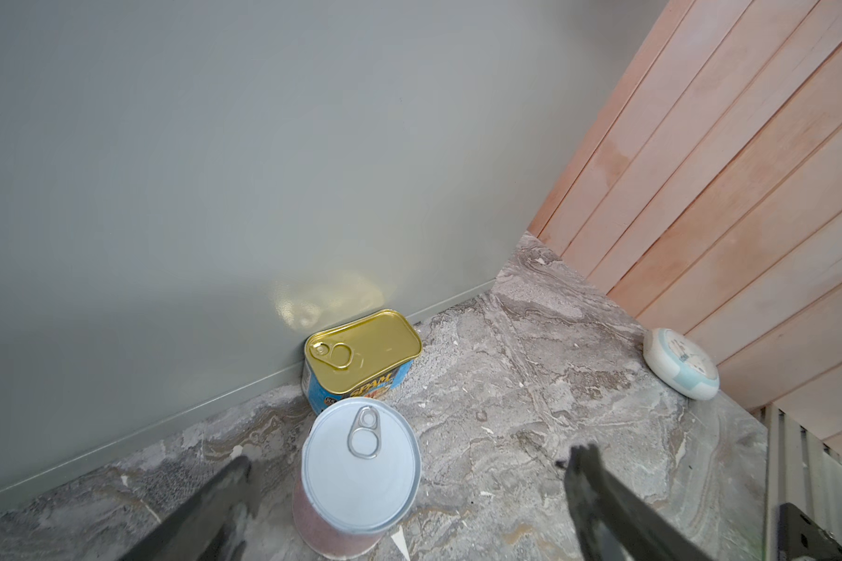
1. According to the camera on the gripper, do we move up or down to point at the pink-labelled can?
down
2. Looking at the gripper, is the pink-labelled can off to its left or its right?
left
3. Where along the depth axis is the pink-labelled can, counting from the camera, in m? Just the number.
0.191
